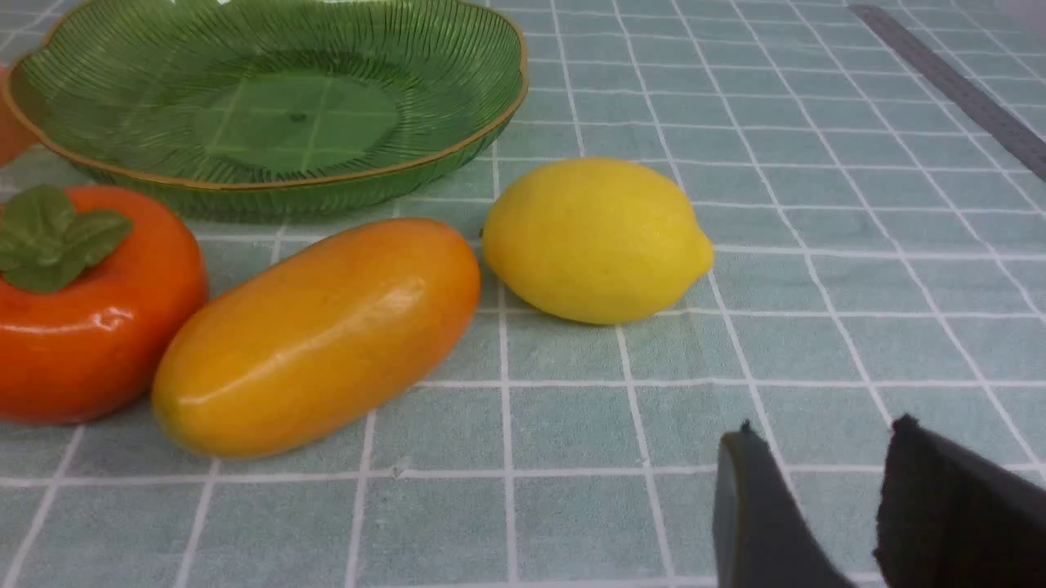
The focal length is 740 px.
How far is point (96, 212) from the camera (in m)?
0.243
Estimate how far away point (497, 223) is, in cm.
28.6
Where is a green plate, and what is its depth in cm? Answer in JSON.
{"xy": [259, 109], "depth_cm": 40.9}
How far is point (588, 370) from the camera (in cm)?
28.5
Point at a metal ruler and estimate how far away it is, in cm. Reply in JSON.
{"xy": [990, 115], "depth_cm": 45.8}
